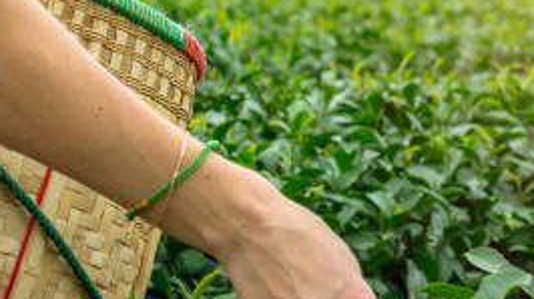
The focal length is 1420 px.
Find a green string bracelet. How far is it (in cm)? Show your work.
Position in the image: (173, 181)
Endpoints: (129, 217), (217, 143)
Size in pixels = sqrt((217 - 129)^2 + (217 - 143)^2) = 115 px
Actual size ≈ 6.6 cm
Distance from the camera = focal length * actual size / size in pixels = 1420 * 6.6 / 115 = 81.5 cm
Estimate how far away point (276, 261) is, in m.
0.816
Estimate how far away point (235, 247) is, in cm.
82.3
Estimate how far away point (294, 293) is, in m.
0.814
